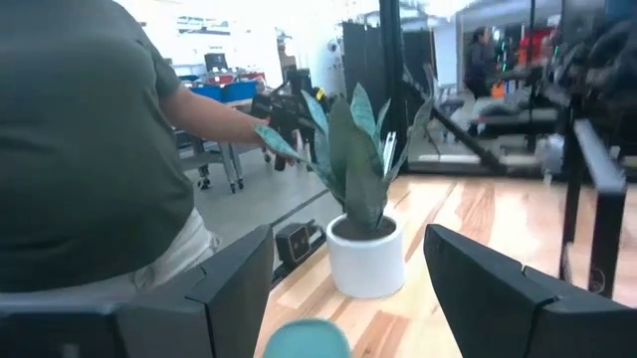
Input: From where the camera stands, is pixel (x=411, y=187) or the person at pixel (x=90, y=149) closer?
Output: The person at pixel (x=90, y=149).
